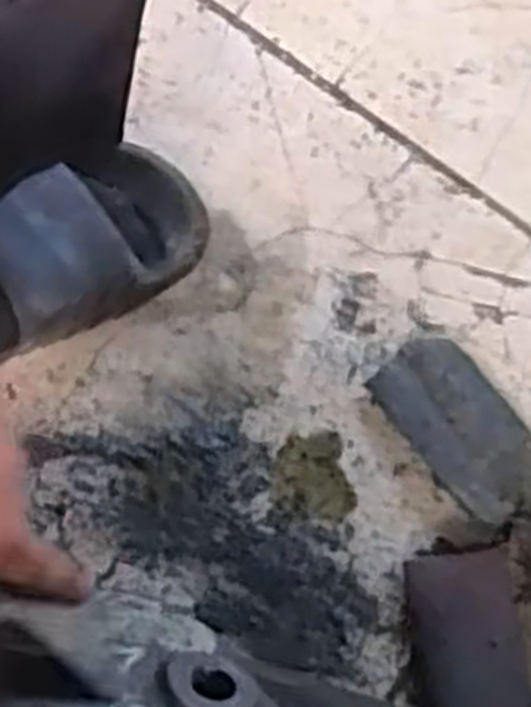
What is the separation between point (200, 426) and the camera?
2.252ft

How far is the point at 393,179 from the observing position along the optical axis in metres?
0.712

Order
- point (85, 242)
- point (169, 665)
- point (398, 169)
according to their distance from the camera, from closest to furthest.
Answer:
point (169, 665)
point (85, 242)
point (398, 169)

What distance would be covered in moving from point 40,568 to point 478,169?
0.414m

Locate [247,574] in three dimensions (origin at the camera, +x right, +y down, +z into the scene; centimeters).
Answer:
(-1.1, 12.8, 67.3)

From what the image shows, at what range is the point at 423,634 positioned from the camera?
67.3 cm

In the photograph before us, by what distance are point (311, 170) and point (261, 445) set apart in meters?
0.173

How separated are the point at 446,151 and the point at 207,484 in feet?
0.833

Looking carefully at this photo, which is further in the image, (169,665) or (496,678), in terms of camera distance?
(496,678)

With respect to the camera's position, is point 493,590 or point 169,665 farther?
point 493,590

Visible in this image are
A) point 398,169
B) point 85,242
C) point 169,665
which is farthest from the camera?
point 398,169

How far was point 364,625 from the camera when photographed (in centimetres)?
67.3

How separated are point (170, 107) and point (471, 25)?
0.653 feet

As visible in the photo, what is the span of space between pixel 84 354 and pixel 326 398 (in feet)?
0.485

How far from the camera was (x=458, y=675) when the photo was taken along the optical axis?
66.5 centimetres

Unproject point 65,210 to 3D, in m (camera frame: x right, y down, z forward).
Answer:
(-0.114, -0.081, 0.645)

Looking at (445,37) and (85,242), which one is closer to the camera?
(85,242)

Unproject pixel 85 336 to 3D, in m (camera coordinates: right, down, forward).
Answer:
(-0.108, -0.010, 0.686)

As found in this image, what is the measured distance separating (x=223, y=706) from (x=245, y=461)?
0.837 feet

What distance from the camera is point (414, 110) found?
0.716 metres

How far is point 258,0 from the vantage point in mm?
722

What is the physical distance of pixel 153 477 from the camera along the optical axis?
26.76 inches

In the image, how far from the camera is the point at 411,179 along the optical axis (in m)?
0.713
